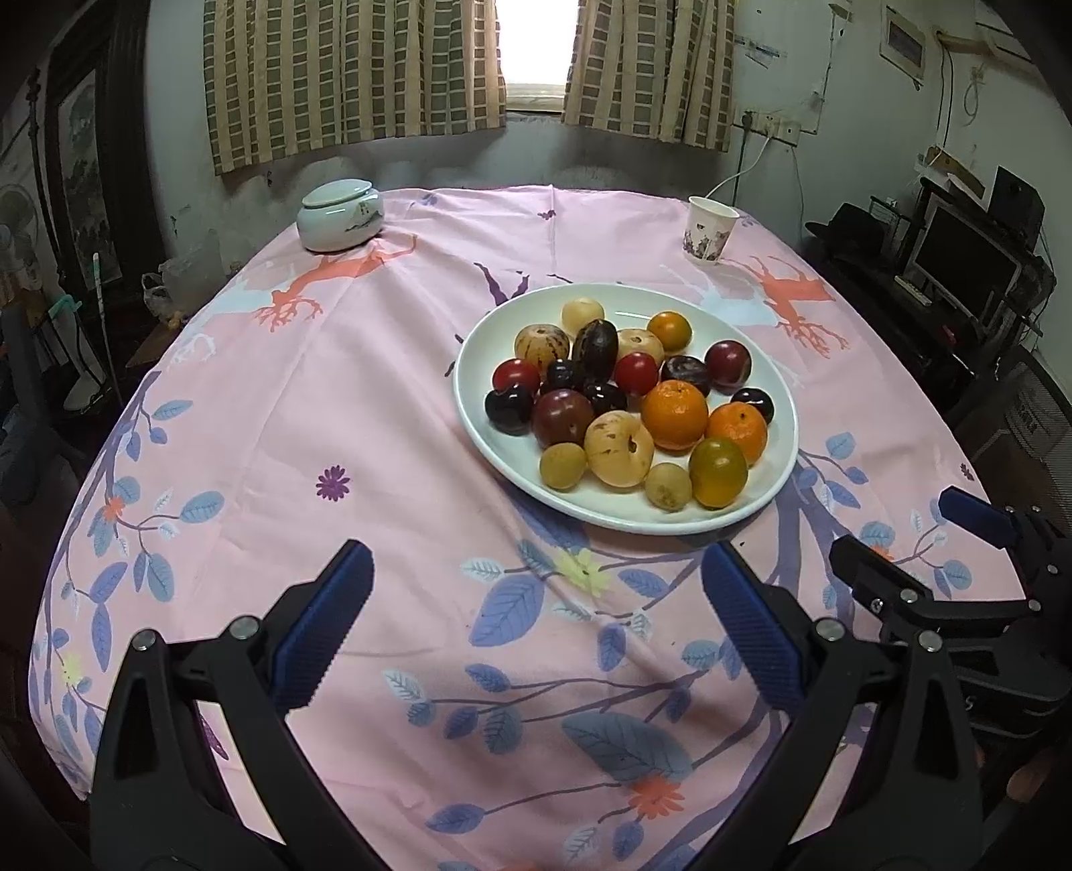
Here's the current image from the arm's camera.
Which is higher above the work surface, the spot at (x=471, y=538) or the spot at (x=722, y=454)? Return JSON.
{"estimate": "spot at (x=722, y=454)"}
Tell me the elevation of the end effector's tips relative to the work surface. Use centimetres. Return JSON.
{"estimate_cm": 9.4}
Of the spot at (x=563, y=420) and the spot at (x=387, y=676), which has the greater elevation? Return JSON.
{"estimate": "spot at (x=563, y=420)"}
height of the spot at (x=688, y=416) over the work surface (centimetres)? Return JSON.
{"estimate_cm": 3.4}
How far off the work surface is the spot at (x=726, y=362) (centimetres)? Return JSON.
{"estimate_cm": 3.2}
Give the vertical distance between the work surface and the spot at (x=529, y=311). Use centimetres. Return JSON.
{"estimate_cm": 2.1}
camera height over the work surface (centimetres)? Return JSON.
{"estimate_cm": 21.4}
